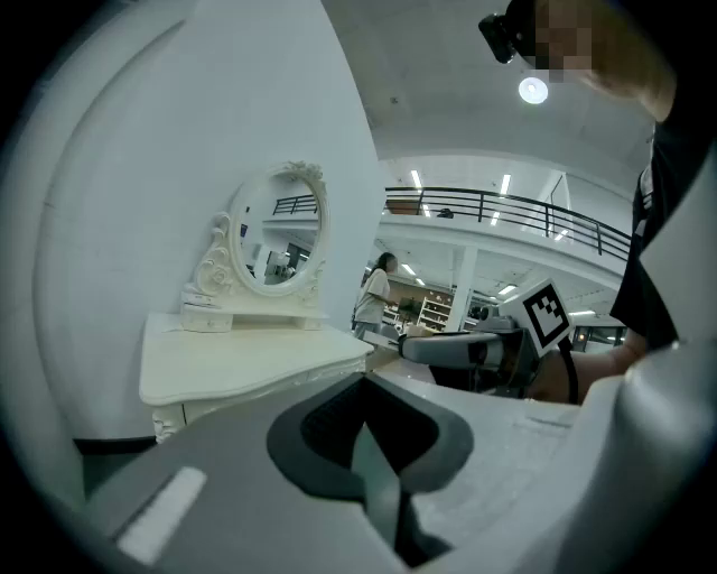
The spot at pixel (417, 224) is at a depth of 309.4 centimeters.
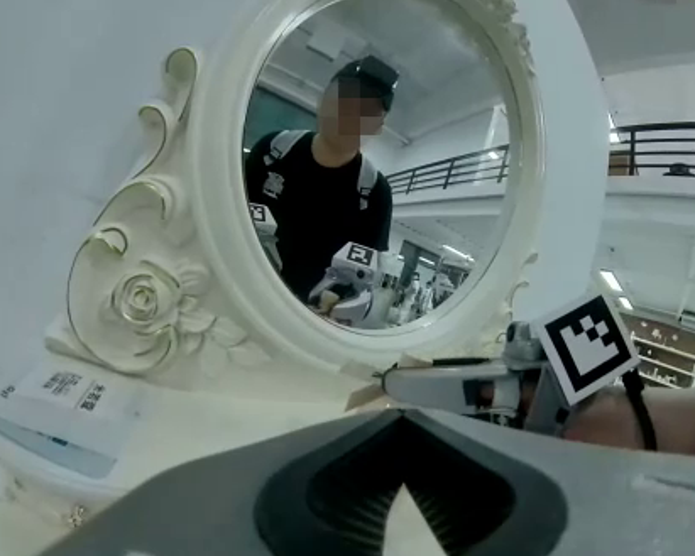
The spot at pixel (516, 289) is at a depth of 41.3 centimeters.
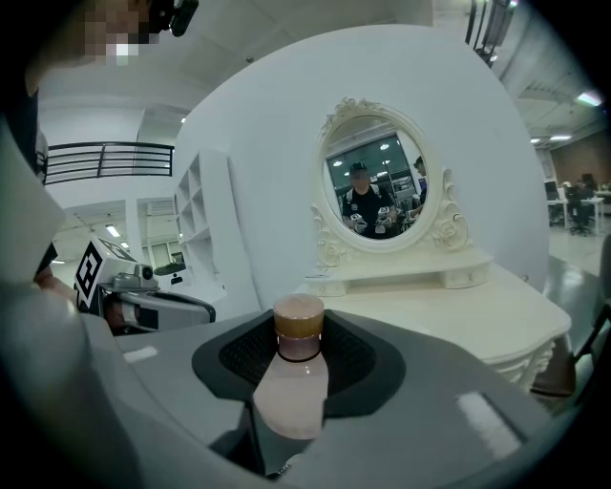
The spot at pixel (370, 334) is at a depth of 6.5 centimeters.
